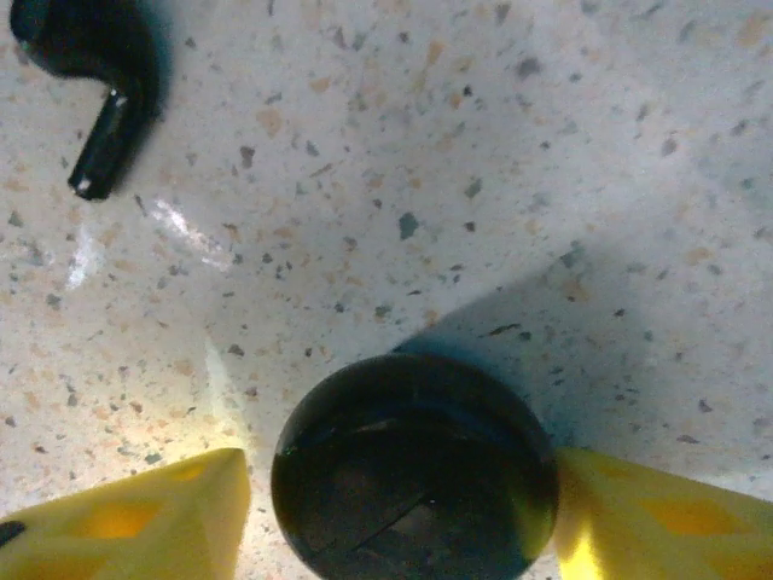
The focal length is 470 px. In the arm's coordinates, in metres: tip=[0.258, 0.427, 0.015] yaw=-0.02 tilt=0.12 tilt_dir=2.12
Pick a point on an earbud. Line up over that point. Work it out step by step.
Earbud: pixel (94, 39)
Spot straight below the gripper: (395, 470)
Offset right in the image ≈ -0.040 m
Offset up in the image ≈ 0.075 m
Image right, in the arm's axes = (cos(yaw), sin(yaw)) = (cos(-0.02), sin(-0.02)) = (1.000, -0.020)
Image up, in the arm's axes = (-sin(yaw), cos(yaw)) = (0.020, 1.000)
Move = offset right * image right + offset up * image up = -0.040 * (1.000, -0.020) + 0.075 * (0.020, 1.000) = (-0.038, 0.076) m
Target = tip + move = (0.258, 0.427) + (-0.038, 0.076) = (0.220, 0.503) m
Length of the move = sqrt((-0.038)^2 + 0.076^2) = 0.085 m
Lined up before moving (within 0.02 m)? 0.085 >= 0.02, so no
